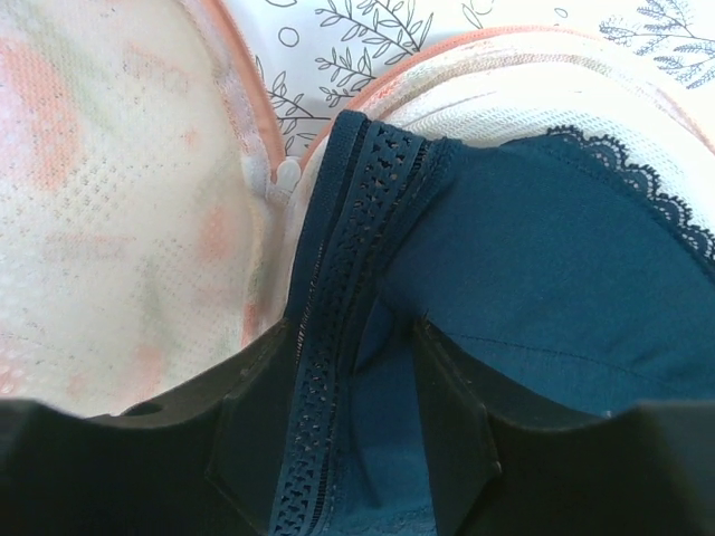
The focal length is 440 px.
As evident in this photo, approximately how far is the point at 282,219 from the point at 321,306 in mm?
37

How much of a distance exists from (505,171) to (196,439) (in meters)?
0.104

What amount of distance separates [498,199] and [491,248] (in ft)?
0.049

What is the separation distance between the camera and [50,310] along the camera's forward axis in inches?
7.07

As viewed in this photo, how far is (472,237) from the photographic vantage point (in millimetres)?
131

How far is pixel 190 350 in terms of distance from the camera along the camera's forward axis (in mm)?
188

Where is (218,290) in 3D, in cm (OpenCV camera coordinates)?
(-5.6, 0.7, 17.5)

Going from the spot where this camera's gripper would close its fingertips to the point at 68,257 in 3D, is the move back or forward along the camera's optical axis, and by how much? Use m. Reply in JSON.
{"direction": "forward", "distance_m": 0.021}

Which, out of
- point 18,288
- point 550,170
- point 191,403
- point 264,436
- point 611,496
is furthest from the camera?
point 18,288

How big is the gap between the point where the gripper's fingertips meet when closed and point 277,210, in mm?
49

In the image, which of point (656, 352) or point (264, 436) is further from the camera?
point (656, 352)

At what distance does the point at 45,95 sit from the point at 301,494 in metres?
0.163

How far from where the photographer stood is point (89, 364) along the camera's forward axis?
191mm

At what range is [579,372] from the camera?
0.150m

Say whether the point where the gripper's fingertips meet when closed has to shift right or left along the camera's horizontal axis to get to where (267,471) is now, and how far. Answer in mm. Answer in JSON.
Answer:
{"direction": "left", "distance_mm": 20}

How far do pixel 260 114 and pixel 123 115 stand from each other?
4.8 cm

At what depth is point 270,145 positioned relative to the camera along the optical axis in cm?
15.1

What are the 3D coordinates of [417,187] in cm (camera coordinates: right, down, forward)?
(1.6, -2.4, 12.2)

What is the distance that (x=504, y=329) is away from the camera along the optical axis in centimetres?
14.4

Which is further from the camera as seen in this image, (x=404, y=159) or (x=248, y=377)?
(x=404, y=159)

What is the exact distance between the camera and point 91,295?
17.7cm

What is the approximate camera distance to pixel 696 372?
14.6 cm

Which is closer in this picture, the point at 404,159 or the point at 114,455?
the point at 114,455

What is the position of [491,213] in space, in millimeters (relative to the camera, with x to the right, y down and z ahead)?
(39, -17, 128)

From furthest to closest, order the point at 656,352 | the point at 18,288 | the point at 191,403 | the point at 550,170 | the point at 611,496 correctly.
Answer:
the point at 18,288
the point at 656,352
the point at 550,170
the point at 191,403
the point at 611,496

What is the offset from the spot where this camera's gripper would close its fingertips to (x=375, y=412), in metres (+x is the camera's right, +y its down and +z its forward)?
(0.008, 0.030, 0.004)

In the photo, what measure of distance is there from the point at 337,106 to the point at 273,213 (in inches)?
1.69
